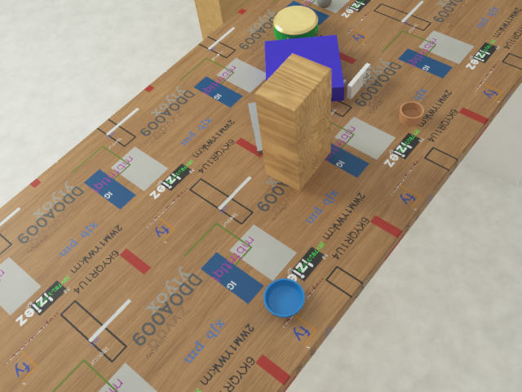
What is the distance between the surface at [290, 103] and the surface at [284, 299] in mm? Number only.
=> 265
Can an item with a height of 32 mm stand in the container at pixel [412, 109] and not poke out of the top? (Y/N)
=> N
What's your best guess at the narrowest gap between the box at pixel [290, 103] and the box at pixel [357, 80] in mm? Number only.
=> 118
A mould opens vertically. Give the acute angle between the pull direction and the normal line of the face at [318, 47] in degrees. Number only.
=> 0
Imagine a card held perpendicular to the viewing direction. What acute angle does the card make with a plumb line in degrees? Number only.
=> 55
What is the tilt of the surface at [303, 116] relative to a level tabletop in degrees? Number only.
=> 90
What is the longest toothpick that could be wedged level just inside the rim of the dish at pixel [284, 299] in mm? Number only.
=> 51
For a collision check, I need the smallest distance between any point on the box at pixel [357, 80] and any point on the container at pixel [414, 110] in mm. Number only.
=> 87
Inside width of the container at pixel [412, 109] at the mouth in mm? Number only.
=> 34
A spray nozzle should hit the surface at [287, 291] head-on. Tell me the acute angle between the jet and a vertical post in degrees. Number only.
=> 1
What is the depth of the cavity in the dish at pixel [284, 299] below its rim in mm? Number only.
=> 10
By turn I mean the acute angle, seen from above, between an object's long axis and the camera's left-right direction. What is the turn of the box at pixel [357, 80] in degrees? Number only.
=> 54
